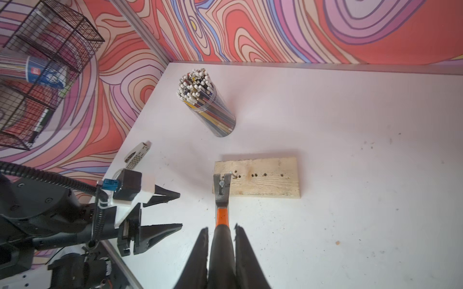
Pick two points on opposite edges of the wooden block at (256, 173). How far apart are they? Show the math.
True size: about 8.1 cm
Endpoints: (255, 159), (258, 196)
Size in the image = sqrt((258 - 255)^2 + (196 - 159)^2) = 37 px
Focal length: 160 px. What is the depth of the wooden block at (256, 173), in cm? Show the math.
Depth = focal length * true size / size in the image = 160 * 8.1 / 37 = 35.0 cm
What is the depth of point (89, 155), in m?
0.643
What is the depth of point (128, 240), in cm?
26.2
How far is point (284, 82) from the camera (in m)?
0.485
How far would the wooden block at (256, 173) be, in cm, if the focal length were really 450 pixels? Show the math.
Depth = focal length * true size / size in the image = 450 * 8.1 / 37 = 98.5 cm
